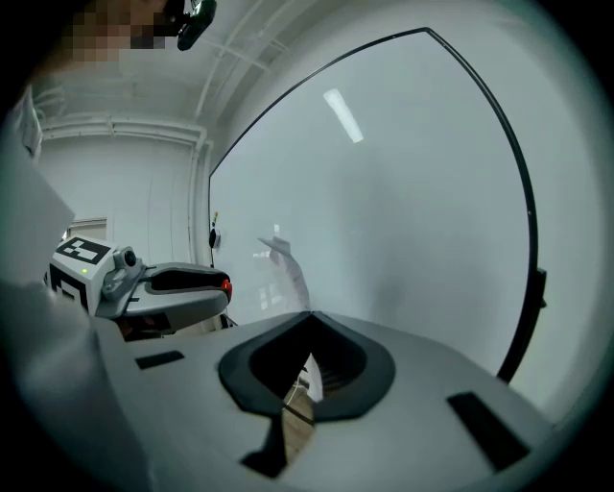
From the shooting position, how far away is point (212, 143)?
1586 mm

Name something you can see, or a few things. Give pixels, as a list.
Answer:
- sheet [289,272]

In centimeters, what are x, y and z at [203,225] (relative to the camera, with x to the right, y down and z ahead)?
(-136.8, -23.3, 165.0)

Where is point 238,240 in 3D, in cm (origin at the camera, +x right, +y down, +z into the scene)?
(-27.1, -0.9, 52.8)

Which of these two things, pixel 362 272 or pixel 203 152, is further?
pixel 203 152

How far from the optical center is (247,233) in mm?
482

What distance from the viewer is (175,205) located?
1.415 metres

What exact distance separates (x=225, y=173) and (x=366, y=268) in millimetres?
709

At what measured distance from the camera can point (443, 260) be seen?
167mm

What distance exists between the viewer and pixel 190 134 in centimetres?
133.0

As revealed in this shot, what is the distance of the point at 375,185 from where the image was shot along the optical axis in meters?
0.222

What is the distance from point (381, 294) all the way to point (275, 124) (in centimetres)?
52.2

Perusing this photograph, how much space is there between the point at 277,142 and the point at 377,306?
18.47 inches

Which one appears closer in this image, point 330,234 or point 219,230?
point 330,234

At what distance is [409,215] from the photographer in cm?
19.5

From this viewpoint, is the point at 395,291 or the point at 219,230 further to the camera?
the point at 219,230

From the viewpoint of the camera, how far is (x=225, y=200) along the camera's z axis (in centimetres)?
59.3

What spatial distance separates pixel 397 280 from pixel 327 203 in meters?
0.190
